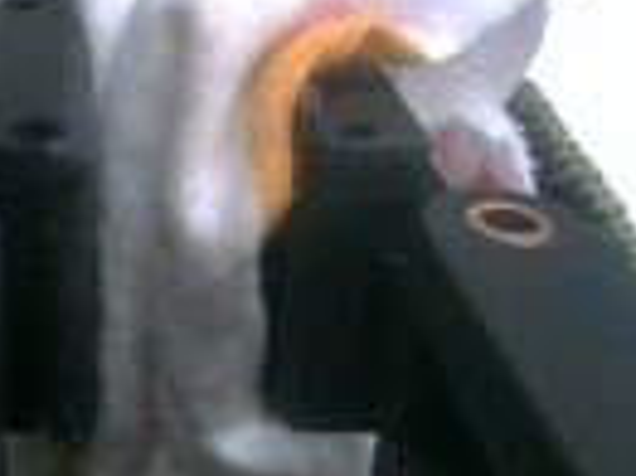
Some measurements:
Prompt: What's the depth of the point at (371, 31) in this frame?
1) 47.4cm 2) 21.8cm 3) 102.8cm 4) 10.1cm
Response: 4) 10.1cm

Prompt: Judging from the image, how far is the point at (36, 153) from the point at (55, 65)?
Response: 1.3cm

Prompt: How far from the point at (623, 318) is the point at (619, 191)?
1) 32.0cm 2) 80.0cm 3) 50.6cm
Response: 1) 32.0cm

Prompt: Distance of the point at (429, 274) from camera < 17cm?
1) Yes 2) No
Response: 1) Yes

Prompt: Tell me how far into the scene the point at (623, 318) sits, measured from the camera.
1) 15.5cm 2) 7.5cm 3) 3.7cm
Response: 2) 7.5cm

